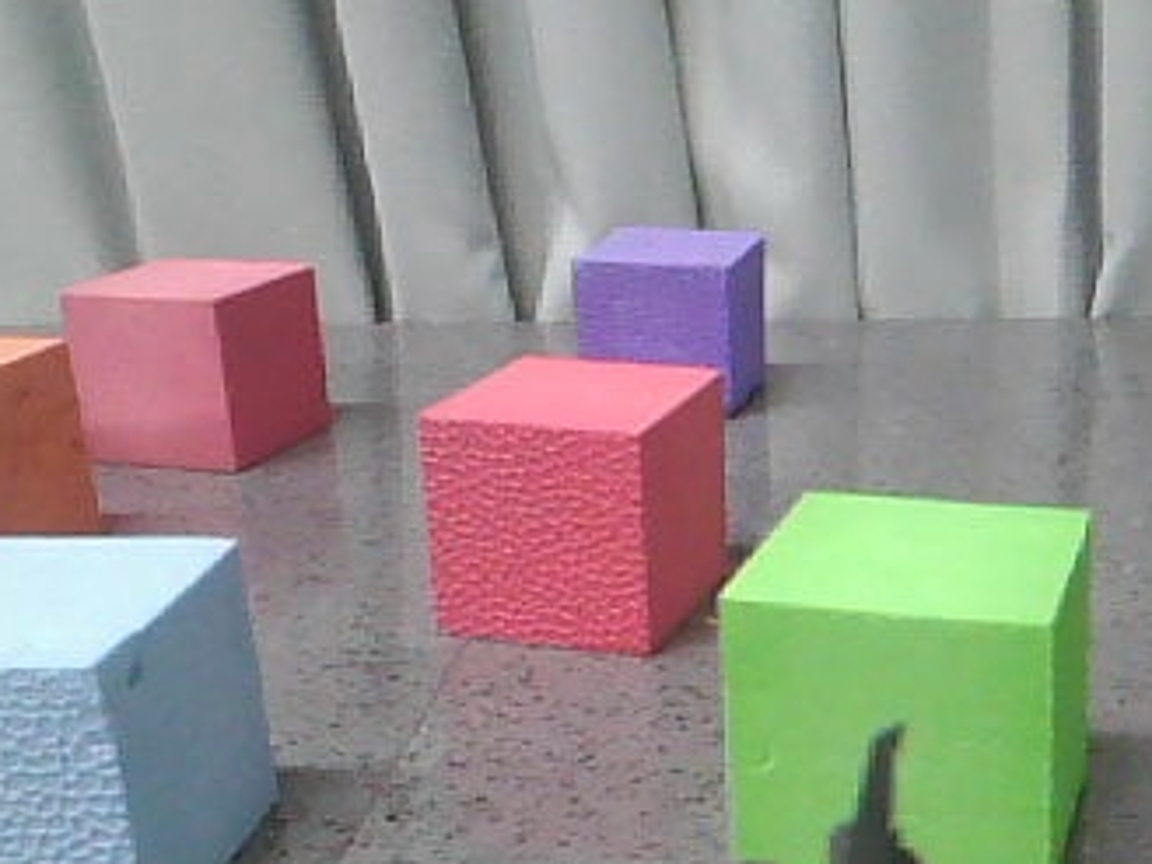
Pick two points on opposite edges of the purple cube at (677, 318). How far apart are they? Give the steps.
Real size ≈ 6.7 cm
Edge pixels: (578, 316), (760, 321)
Size in pixels = √((760 − 578)² + (321 − 316)²) = 182 px
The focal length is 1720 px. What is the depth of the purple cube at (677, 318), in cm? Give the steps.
Distance = focal length × real size / size in pixels = 1720 × 6.7 / 182 = 63.3 cm
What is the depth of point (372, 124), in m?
0.76
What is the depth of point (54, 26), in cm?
76.8
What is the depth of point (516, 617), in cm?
44.1
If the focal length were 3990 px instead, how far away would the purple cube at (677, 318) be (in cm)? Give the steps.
Distance = focal length × real size / size in pixels = 3990 × 6.7 / 182 = 146.9 cm
